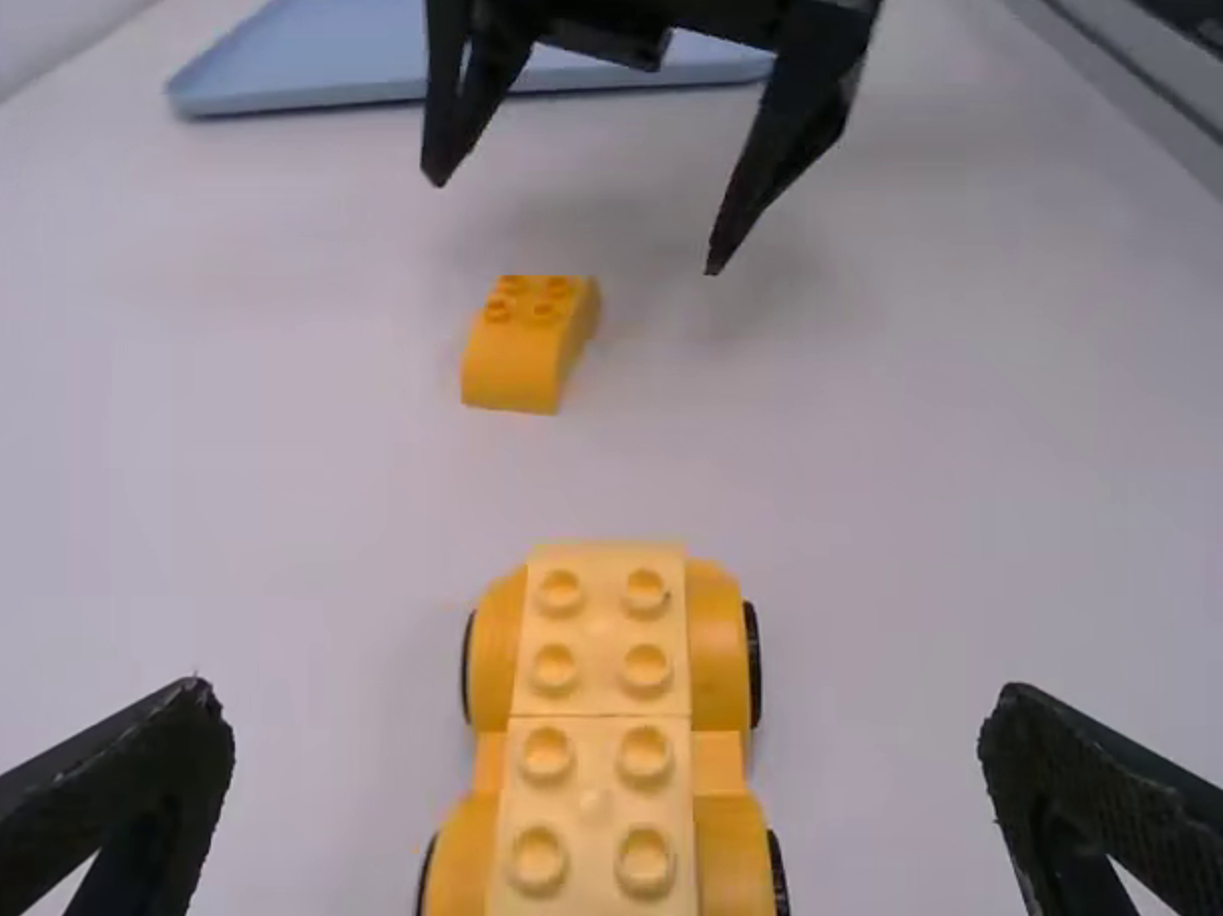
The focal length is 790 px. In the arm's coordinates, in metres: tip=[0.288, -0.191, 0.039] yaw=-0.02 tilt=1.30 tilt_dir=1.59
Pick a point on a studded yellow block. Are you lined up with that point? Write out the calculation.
Studded yellow block: at (537, 320)
Spot straight below the gripper: (636, 843)
Gap right in the image ≈ -0.026 m
Gap up in the image ≈ 0.164 m
Image right, in the arm's axes = (cos(yaw), sin(yaw)) = (cos(-0.02), sin(-0.02)) = (1.000, -0.020)
Image up, in the arm's axes = (-sin(yaw), cos(yaw)) = (0.020, 1.000)
Move = gap right × image right + gap up × image up = -0.026 × (1.000, -0.020) + 0.164 × (0.020, 1.000) = (-0.023, 0.165) m
Target = tip + move = (0.288, -0.191) + (-0.023, 0.165) = (0.265, -0.026) m
Length of the move = √((-0.023)² + 0.165²) = 0.167 m
Lined up (within 0.02 m)? 0.167 ≥ 0.02, so no
